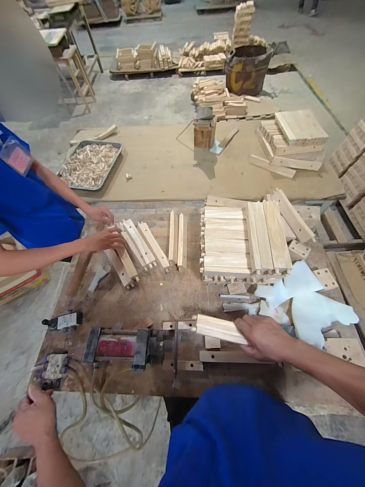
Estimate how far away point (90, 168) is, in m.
0.989
